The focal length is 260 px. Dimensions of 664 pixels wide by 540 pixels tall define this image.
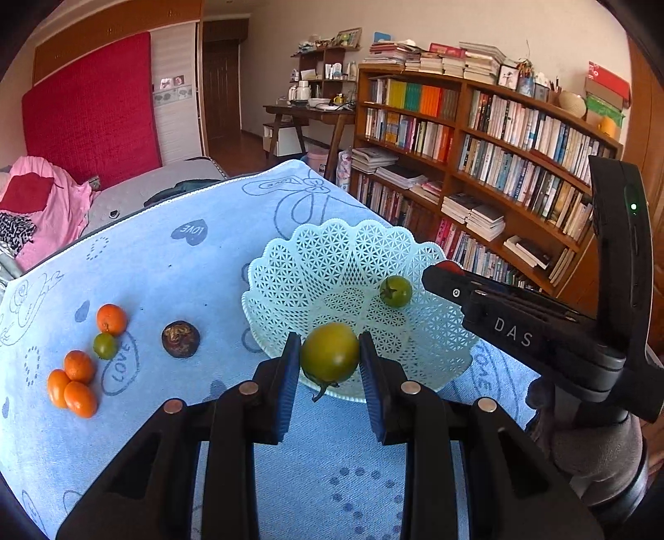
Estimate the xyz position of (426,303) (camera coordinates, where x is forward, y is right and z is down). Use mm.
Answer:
(261, 105, 32)

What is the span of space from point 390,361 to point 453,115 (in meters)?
1.488

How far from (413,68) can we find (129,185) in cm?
212.5

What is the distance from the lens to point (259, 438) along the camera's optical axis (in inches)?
2.47

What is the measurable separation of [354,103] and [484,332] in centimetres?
208.0

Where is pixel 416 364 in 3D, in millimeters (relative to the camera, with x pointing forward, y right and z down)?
(211, 78, 81)

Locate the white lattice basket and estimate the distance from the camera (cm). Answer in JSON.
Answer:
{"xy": [332, 233], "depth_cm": 29.7}

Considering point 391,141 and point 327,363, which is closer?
point 327,363

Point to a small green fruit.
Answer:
(104, 346)

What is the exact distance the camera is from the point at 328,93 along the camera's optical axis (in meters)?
1.865

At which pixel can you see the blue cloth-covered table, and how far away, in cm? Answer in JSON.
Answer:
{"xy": [187, 266], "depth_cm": 30.4}

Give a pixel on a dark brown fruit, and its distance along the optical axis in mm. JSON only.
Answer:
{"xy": [181, 339], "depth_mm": 210}

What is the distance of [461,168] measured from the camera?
3.842 feet

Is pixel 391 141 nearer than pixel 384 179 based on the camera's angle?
Yes

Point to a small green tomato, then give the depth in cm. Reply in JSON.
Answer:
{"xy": [396, 291], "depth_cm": 25.2}

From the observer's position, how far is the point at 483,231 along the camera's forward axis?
1150mm

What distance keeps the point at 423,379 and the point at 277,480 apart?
142mm

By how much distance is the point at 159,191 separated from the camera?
131.2 cm

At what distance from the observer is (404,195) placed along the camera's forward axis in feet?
5.001

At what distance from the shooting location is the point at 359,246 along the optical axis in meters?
0.305

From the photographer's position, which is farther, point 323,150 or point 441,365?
point 323,150

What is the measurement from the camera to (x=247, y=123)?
164.52 inches
